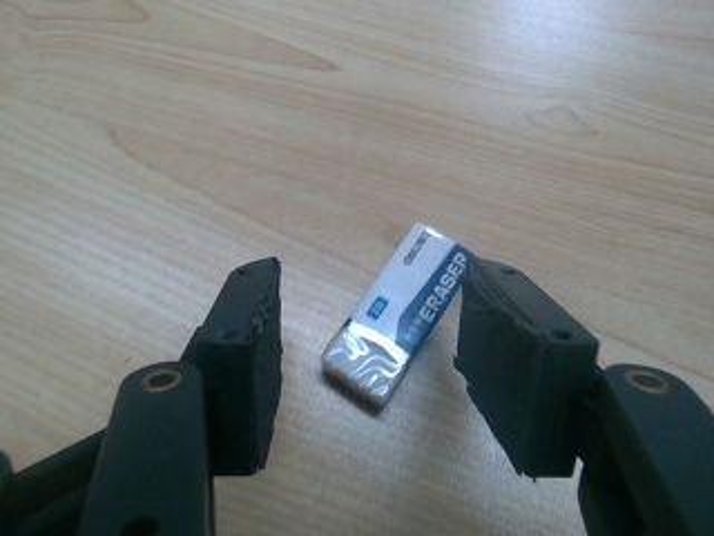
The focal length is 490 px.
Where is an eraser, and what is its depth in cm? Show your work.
Pixel: (378, 340)
Opposite edges: (348, 386), (445, 236)
Size in the image = √((445 − 348)² + (386 − 236)²) = 179 px
Actual size ≈ 4.3 cm
Depth = focal length × actual size / size in the image = 490 × 4.3 / 179 = 11.8 cm
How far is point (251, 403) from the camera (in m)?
0.07
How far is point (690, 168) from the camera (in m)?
0.14
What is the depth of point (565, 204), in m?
0.14
